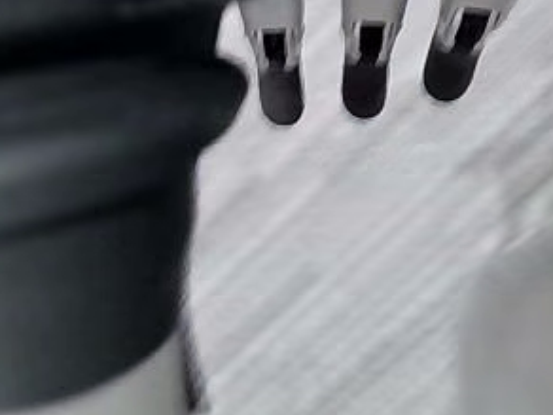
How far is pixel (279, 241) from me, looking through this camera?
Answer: Roughly 63 centimetres.
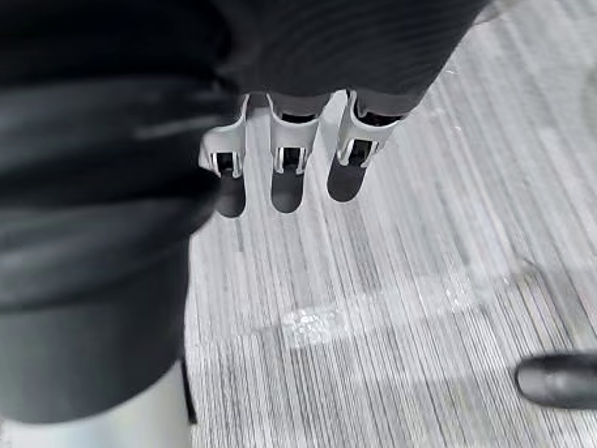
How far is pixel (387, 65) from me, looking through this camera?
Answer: Roughly 8 centimetres.
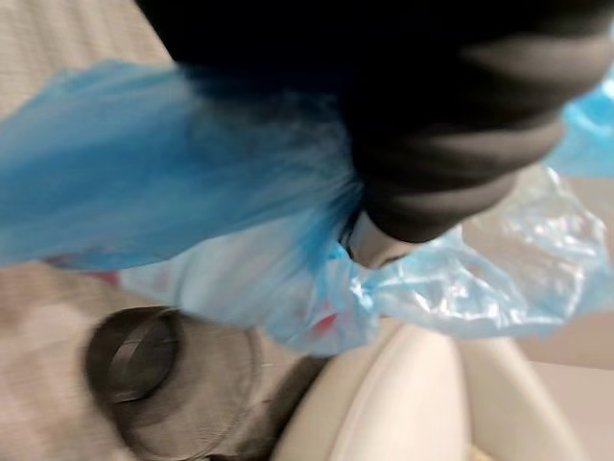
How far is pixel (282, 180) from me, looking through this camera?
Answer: Roughly 9 centimetres.
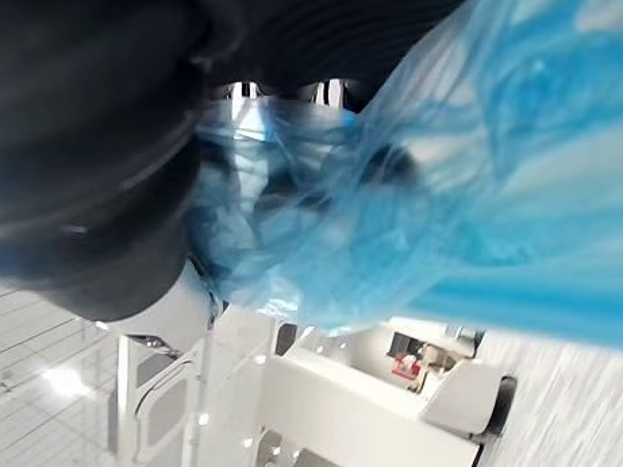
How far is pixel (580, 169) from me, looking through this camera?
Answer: Roughly 8 centimetres.
